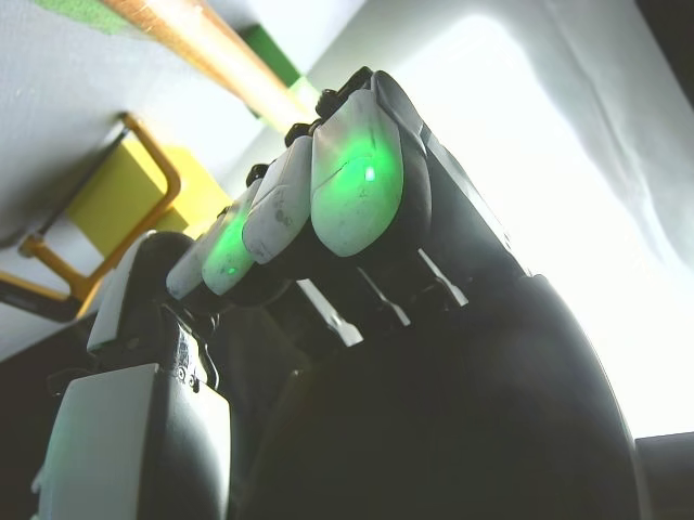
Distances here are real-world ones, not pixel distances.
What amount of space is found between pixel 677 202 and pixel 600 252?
121 mm

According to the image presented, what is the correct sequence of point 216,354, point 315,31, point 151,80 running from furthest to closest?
point 216,354, point 315,31, point 151,80

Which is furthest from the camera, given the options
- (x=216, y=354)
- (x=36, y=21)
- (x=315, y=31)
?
(x=216, y=354)

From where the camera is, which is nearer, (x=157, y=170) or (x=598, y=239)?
(x=157, y=170)

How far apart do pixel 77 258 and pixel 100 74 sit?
325 mm

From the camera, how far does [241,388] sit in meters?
0.835

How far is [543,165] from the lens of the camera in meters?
0.532

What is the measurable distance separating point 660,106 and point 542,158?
0.498 feet

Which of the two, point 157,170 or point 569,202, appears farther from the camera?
point 569,202

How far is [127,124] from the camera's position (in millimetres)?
329

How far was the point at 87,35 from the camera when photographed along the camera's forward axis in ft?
0.762

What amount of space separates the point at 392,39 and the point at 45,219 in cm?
47.6

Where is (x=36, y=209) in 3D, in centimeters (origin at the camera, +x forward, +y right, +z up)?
(34.1, -32.7, 6.6)

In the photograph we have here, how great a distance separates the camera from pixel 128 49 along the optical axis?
26.6 cm

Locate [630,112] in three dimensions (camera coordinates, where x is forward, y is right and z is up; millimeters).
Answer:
(472, 347, 221)

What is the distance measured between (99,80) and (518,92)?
19.02 inches

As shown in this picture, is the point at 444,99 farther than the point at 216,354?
No

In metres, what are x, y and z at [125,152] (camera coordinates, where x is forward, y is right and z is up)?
(0.357, -0.247, 0.126)

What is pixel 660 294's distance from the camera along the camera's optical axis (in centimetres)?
58.3

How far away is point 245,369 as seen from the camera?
0.853 metres

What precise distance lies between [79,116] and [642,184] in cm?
66.9

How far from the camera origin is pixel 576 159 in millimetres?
517

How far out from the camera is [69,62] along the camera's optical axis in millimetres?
239
